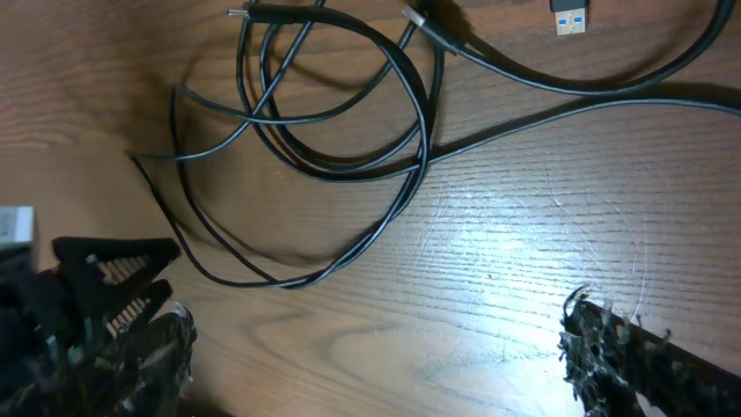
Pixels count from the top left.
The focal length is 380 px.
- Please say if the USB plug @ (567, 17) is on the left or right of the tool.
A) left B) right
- B
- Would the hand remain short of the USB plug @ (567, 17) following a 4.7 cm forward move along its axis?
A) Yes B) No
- A
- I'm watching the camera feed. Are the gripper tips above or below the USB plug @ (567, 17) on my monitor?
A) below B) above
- A
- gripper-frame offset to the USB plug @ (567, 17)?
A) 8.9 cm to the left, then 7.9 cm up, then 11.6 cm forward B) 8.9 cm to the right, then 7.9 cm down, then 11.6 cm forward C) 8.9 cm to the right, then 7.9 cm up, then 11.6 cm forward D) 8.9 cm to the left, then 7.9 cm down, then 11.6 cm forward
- C
